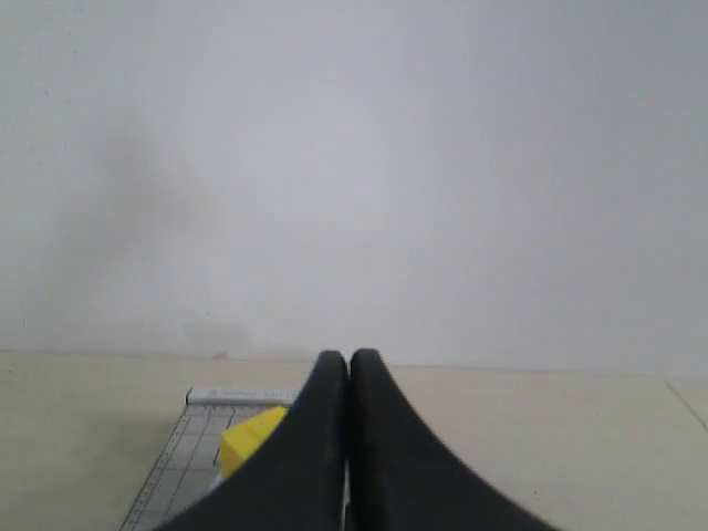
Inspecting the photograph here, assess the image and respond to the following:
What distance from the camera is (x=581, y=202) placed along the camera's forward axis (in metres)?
0.669

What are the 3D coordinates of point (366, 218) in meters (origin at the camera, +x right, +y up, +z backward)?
(0.023, 0.021, -0.693)

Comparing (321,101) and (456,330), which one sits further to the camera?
(456,330)

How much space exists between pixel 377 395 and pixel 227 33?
0.612 metres

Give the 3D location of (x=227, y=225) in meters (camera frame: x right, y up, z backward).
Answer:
(-0.157, 0.013, -0.708)

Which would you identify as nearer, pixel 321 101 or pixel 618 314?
pixel 321 101

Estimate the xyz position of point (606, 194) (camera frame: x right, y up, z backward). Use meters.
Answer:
(0.312, 0.049, -0.664)

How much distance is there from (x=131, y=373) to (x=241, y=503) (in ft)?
2.429

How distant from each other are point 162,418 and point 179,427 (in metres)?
0.086

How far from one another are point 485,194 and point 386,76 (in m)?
0.186

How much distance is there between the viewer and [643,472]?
564 mm

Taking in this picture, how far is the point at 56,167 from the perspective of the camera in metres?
0.696

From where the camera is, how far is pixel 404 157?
2.179ft

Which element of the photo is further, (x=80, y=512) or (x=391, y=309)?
(x=391, y=309)

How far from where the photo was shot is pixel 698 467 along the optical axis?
0.574m

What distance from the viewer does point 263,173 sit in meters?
0.682

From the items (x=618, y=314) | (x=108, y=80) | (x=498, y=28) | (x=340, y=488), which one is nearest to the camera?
(x=340, y=488)

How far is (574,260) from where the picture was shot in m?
0.695

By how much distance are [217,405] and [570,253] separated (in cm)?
46.2

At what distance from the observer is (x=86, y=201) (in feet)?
2.324

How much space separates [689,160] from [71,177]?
0.753m

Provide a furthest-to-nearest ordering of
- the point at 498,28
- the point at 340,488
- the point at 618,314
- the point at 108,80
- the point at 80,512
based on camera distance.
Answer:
the point at 618,314
the point at 108,80
the point at 498,28
the point at 80,512
the point at 340,488

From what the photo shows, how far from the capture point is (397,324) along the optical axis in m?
0.738
